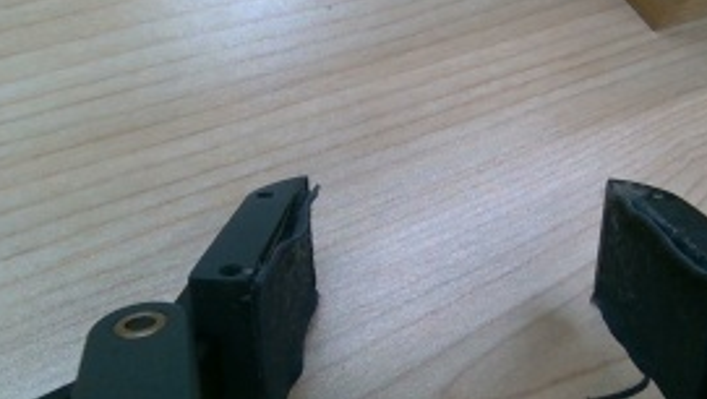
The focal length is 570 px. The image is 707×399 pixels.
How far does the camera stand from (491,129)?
134 mm

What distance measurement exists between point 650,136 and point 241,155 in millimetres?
99

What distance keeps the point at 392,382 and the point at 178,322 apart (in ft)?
0.163

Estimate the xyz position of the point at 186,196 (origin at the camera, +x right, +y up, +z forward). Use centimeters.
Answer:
(-3.4, 0.0, 12.1)

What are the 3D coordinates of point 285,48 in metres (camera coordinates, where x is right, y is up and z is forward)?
(-0.016, 0.037, 0.143)

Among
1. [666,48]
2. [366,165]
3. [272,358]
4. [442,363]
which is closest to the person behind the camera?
[272,358]

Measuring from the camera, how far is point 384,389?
102 mm

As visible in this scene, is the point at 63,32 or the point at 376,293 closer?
the point at 376,293

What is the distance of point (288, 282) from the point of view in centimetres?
7.9

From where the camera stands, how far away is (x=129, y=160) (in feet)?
0.408

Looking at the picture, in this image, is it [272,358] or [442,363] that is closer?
[272,358]

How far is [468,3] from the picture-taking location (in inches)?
6.13

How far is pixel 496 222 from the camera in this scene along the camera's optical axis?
121 millimetres

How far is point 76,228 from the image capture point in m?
0.116

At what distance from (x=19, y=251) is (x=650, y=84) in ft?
0.498

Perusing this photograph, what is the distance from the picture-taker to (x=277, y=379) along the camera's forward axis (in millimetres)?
74

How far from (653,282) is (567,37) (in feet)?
0.312

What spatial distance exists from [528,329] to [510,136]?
0.047 m

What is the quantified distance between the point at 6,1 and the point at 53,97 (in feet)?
0.112

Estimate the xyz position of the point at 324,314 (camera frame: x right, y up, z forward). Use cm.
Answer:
(-0.5, -2.2, 10.9)

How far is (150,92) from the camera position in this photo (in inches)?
5.27

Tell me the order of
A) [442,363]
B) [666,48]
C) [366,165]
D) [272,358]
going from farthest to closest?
1. [666,48]
2. [366,165]
3. [442,363]
4. [272,358]

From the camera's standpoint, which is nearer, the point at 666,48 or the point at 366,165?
the point at 366,165
